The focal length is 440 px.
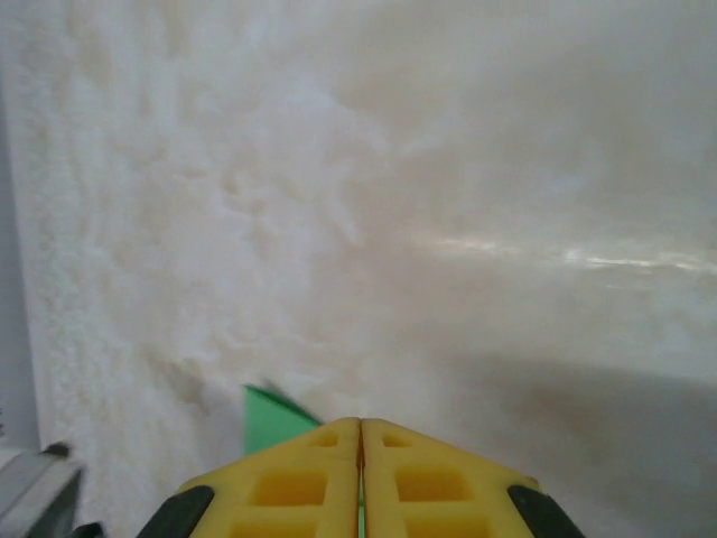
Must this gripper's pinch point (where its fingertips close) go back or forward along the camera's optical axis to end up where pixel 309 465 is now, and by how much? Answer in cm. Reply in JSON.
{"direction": "back", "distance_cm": 2.2}

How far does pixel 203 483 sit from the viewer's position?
6.6cm

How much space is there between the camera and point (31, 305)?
55.7cm

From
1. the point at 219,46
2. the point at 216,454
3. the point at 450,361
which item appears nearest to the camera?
the point at 450,361

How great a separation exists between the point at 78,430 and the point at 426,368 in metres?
0.451

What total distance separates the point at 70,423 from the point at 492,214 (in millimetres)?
518

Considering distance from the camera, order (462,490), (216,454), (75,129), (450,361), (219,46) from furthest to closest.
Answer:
(75,129) > (216,454) > (219,46) > (450,361) > (462,490)

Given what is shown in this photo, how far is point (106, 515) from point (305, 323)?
36.6cm

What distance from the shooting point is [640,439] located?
8.2 centimetres

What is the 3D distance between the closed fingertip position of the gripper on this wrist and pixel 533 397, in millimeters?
39

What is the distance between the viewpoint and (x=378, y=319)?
0.127 metres

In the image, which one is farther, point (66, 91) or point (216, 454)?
point (66, 91)

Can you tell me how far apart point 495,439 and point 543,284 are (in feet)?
0.129

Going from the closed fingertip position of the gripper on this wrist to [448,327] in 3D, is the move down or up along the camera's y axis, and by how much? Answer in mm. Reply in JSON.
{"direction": "up", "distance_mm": 22}

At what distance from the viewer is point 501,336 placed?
0.100m

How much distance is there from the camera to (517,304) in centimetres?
9.6

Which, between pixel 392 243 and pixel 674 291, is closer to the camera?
pixel 674 291

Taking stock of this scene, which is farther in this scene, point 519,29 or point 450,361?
point 450,361

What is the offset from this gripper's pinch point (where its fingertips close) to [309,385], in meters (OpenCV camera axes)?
(-0.018, 0.003, 0.059)

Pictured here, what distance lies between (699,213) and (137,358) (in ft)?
0.973

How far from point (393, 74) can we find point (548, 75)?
0.041 m

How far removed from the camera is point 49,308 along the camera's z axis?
1.559ft

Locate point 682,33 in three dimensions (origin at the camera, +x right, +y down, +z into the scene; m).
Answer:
(0.053, -0.039, 0.071)

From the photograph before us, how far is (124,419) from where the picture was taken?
1.038 ft

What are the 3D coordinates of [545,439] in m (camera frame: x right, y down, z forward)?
(0.040, 0.036, 0.095)

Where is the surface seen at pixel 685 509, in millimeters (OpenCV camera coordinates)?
(58, 42, 78)

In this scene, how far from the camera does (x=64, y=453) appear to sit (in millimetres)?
168
